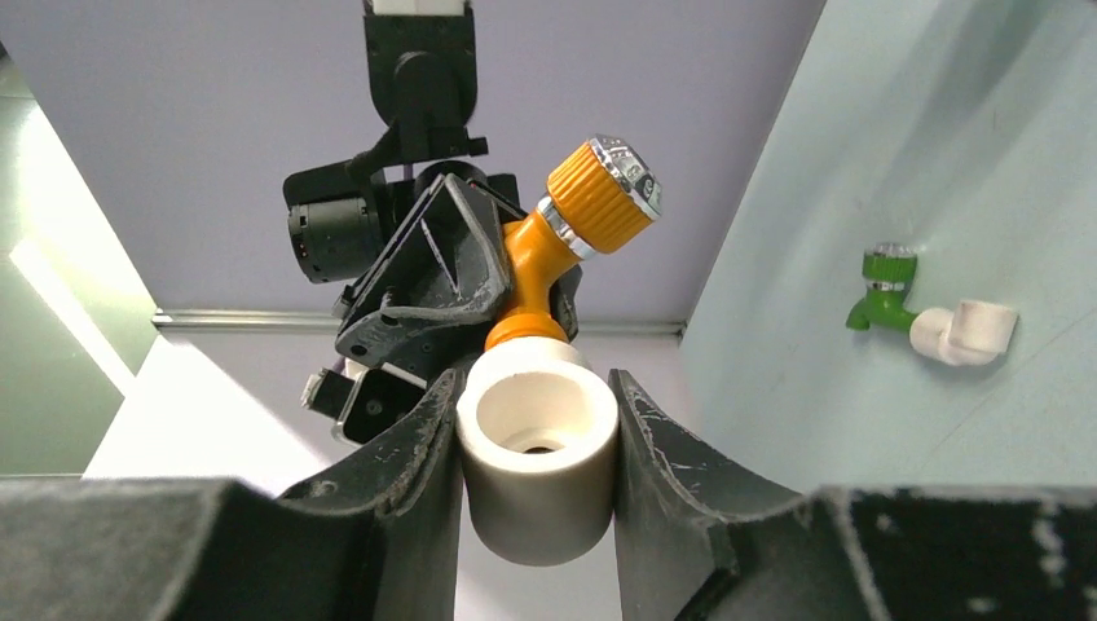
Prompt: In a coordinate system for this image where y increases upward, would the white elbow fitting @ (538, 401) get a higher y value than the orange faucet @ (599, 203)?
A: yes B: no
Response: B

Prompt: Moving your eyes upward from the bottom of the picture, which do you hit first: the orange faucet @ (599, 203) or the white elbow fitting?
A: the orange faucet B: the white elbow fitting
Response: B

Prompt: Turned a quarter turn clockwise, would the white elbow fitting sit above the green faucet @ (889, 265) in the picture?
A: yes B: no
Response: A

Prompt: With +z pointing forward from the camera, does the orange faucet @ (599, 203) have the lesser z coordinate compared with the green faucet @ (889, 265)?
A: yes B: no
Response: A

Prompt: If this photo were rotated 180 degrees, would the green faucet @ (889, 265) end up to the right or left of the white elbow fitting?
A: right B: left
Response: B

